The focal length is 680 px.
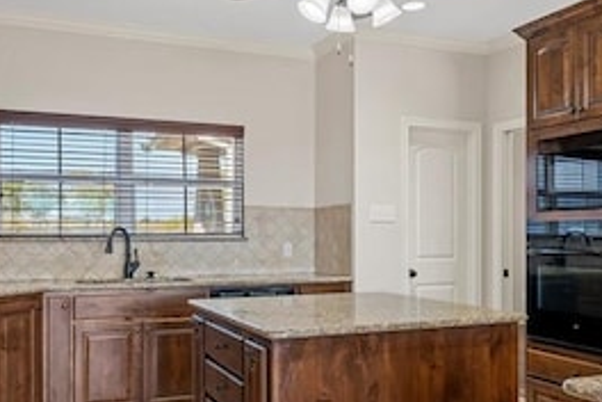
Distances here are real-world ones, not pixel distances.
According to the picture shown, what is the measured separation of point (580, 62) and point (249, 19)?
2155mm

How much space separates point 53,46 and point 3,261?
4.95ft

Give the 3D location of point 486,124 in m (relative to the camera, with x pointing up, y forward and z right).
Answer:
(0.59, 5.47, 1.47)

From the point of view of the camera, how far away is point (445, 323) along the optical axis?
8.08 ft

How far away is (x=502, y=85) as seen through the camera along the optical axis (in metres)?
5.34

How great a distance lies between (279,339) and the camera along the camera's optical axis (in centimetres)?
226

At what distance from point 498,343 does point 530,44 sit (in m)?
2.22

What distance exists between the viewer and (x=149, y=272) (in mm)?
4846

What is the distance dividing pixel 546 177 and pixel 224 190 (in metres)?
2.36

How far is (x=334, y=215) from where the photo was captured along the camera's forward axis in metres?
5.25

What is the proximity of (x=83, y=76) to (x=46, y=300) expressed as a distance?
5.49ft

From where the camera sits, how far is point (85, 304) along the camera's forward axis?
161 inches

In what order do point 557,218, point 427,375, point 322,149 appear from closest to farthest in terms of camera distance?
point 427,375, point 557,218, point 322,149

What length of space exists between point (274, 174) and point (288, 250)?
1.98ft

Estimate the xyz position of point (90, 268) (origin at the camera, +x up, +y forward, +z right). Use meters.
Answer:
(-0.48, 4.74, -1.48)

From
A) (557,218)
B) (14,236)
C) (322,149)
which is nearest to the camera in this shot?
(557,218)

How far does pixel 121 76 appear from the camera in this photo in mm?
4920

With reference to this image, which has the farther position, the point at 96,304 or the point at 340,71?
the point at 340,71

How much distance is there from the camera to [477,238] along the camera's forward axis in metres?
5.40

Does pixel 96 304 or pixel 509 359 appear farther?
pixel 96 304

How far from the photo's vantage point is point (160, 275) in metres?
4.88

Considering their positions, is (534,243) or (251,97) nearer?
(534,243)

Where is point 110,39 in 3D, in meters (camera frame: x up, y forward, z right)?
(1.14, 4.90, -1.36)
